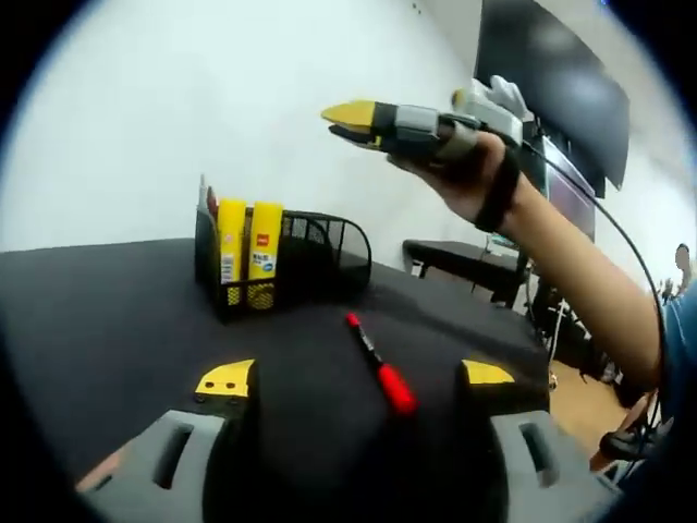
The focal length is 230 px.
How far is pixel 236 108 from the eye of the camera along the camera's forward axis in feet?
1.393

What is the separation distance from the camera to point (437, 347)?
0.712ft

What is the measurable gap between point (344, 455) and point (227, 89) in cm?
67.2

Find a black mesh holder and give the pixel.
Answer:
(286,265)

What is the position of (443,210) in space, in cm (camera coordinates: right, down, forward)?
(56.5, -32.3, 134.7)

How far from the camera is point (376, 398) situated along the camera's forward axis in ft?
0.456

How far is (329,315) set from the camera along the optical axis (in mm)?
251

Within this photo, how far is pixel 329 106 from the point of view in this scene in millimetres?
615

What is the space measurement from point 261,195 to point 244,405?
59.0cm

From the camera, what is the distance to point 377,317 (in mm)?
267

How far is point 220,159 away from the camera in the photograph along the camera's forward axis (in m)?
0.450

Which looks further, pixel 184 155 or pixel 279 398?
pixel 184 155

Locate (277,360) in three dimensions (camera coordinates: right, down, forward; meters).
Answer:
(-0.059, 0.076, 0.161)

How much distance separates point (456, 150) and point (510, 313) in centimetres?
32.9

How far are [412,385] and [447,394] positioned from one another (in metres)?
0.029

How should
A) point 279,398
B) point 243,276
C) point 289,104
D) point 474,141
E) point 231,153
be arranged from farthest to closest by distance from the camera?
1. point 289,104
2. point 231,153
3. point 243,276
4. point 474,141
5. point 279,398

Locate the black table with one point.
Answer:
[97, 328]

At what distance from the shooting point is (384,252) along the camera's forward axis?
104.0 cm

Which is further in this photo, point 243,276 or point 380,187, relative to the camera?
point 380,187
